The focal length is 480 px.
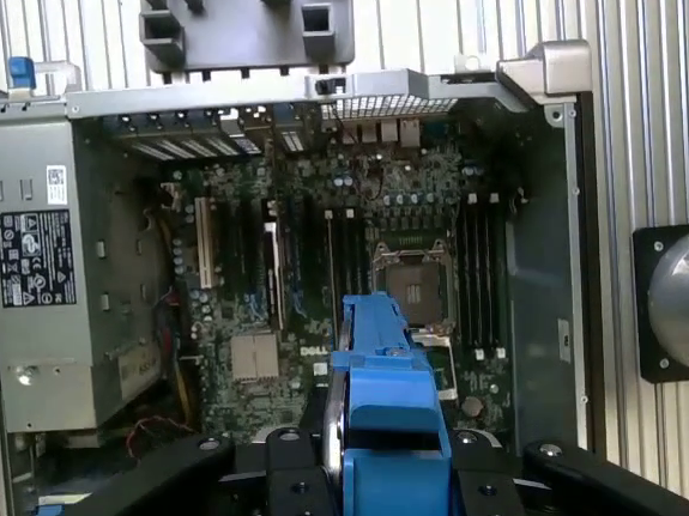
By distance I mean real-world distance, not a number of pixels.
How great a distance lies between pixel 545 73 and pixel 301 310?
286 mm

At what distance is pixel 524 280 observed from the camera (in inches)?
17.11

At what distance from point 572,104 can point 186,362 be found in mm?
393

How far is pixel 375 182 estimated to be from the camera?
1.506 ft

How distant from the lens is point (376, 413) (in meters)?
0.105

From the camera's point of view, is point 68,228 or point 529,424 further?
point 529,424

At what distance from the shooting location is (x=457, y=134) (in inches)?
17.99

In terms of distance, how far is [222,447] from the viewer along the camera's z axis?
0.106 metres

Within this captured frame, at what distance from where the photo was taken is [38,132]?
30.4 centimetres

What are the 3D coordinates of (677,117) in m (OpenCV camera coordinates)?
(0.333, -0.140, 0.479)

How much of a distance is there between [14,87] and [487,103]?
32.3 centimetres

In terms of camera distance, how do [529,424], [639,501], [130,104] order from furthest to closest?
[529,424] > [130,104] > [639,501]

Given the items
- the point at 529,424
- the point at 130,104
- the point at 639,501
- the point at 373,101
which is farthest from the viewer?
the point at 529,424

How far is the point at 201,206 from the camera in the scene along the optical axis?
450 millimetres

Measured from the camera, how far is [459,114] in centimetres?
42.0

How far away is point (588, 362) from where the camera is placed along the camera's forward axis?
0.339m

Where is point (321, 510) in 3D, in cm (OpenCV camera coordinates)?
(-0.4, 4.5, 8.4)

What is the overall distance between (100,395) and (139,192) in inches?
6.83

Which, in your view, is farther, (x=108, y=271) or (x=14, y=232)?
(x=108, y=271)

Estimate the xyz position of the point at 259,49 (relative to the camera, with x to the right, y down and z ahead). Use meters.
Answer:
(-0.083, -0.204, 0.463)

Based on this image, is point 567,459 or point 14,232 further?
point 14,232

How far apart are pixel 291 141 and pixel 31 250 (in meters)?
0.211
